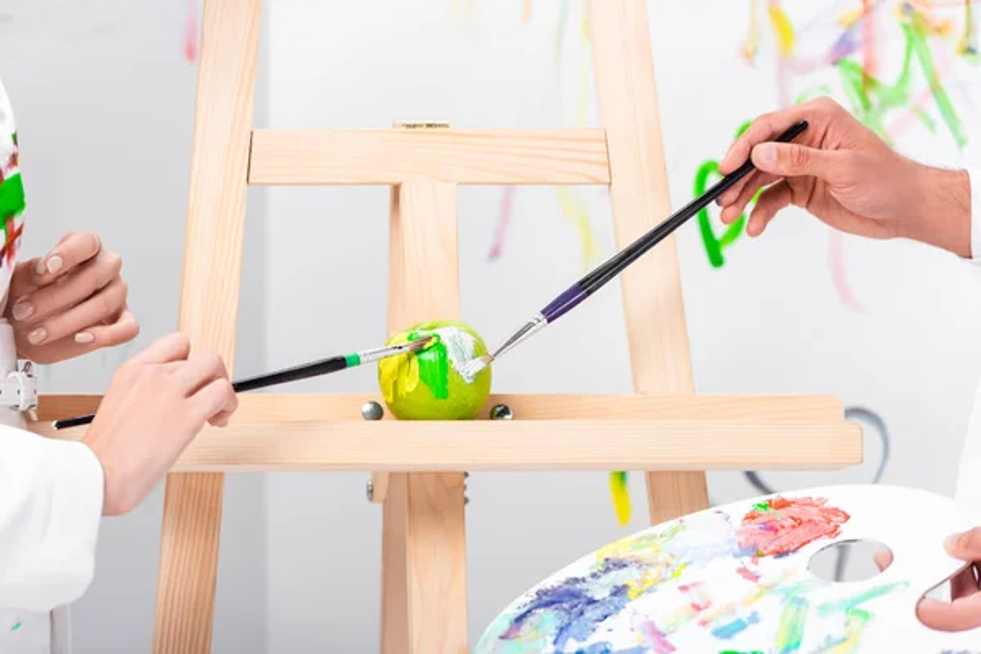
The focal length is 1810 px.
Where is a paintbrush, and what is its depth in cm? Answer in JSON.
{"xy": [295, 373], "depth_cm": 118.2}
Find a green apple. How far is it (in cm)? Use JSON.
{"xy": [435, 375], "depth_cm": 121.8}
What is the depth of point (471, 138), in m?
1.390
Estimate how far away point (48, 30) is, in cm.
180.5
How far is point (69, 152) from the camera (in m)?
1.814
